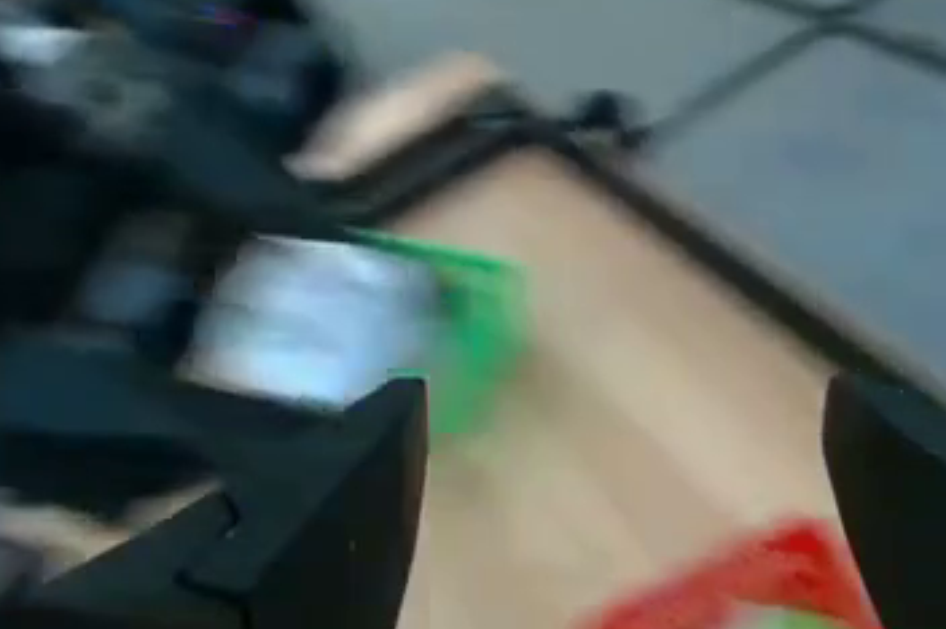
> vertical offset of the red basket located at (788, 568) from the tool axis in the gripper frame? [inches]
For the arm to point straight at the red basket located at (788, 568), its up/down shift in the tool frame is 7.8 inches down.
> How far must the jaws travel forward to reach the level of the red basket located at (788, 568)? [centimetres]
21.3 centimetres.
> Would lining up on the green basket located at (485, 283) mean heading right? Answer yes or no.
no
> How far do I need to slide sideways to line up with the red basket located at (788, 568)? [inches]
My estimate is 3.5 inches to the right.
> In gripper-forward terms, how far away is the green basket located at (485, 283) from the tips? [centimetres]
Roughly 41.9 centimetres.
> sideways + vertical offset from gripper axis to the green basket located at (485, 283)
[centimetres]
Move the gripper 5.7 centimetres to the left and 14.7 centimetres down.
